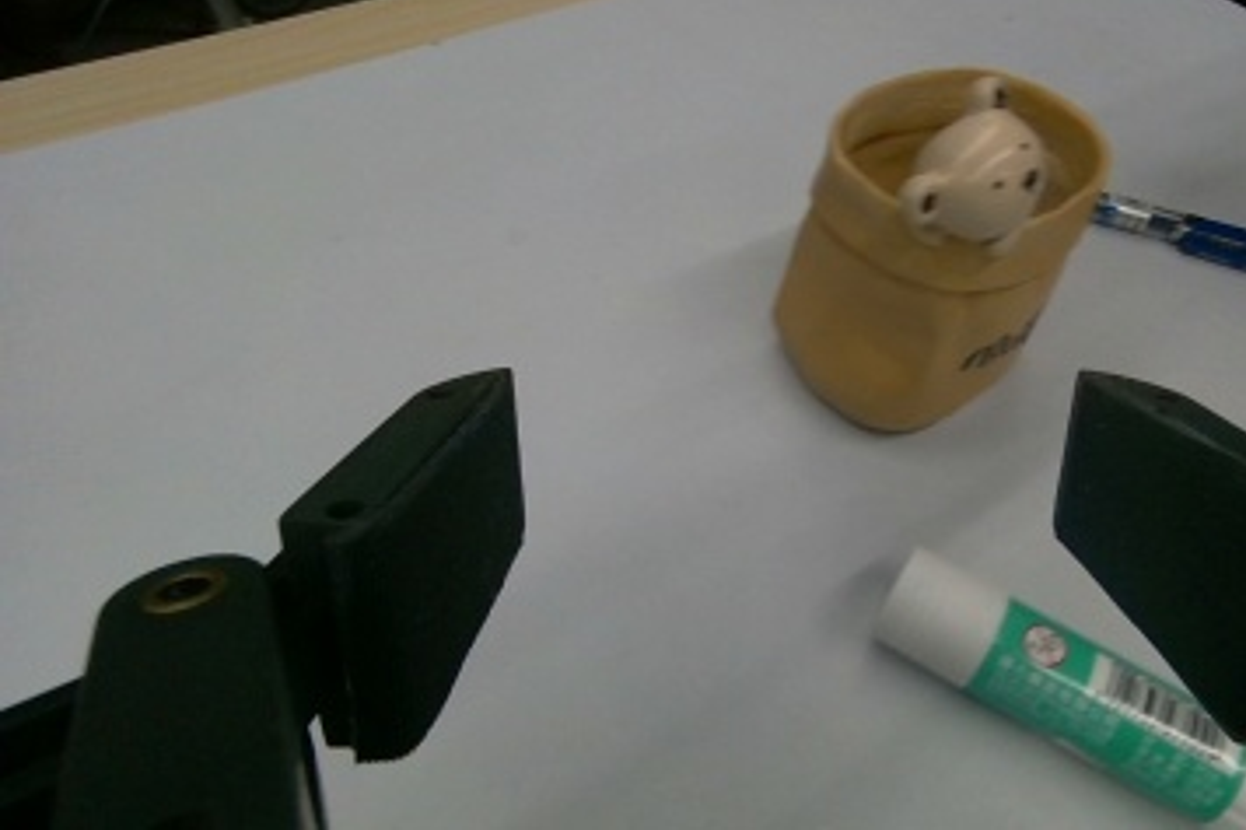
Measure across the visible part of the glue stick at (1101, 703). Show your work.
Physical size ≈ 2.3 cm
Edges: (1075, 750), (1126, 661)
Size in pixels = √((1126 - 1075)² + (750 - 661)²) = 103 px
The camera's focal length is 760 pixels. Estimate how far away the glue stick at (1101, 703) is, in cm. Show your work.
Distance from the camera = focal length · physical size / size in pixels = 760 · 2.3 / 103 = 17.0 cm
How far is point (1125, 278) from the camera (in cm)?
28.3
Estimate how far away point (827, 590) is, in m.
0.203
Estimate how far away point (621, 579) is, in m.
0.201
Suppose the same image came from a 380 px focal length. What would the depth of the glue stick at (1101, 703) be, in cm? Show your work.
Distance from the camera = focal length · physical size / size in pixels = 380 · 2.3 / 103 = 8.5 cm
